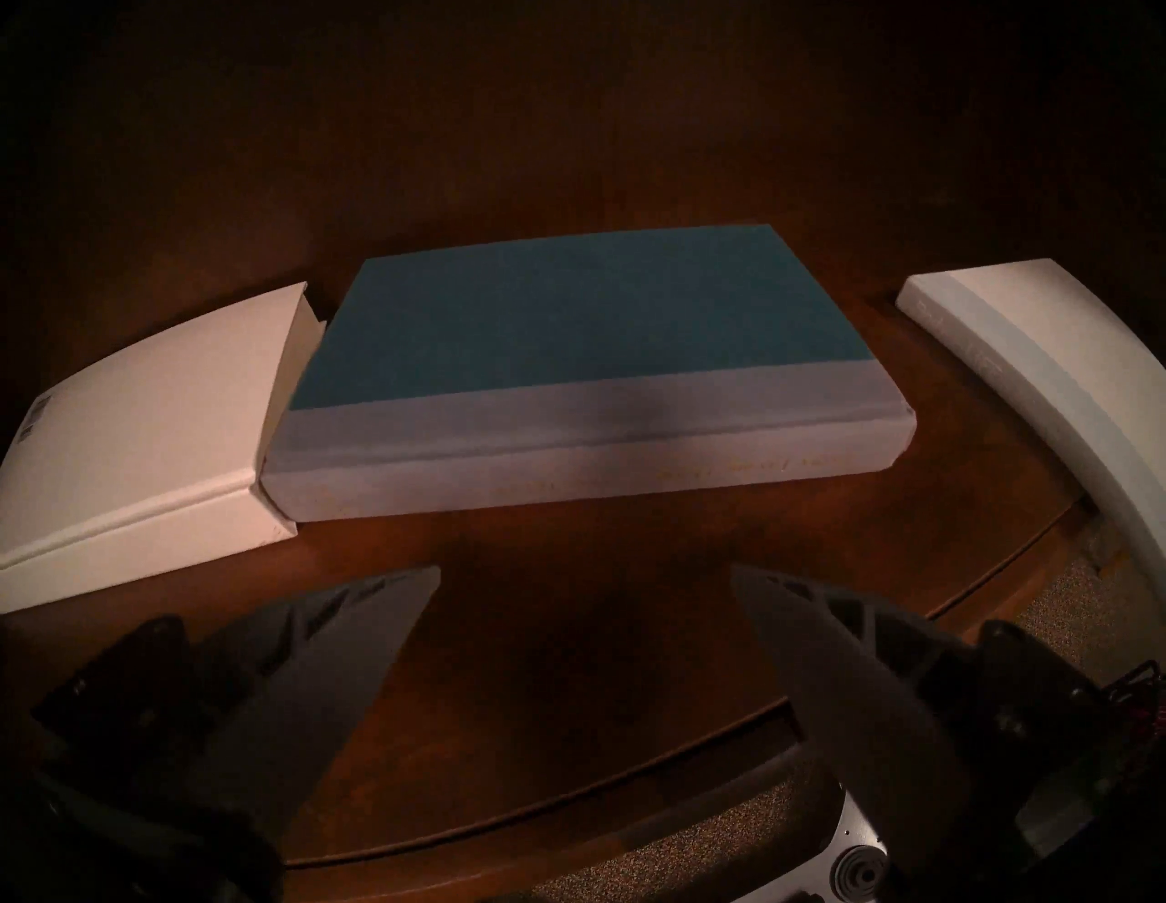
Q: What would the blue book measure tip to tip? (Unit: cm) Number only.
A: 23.7
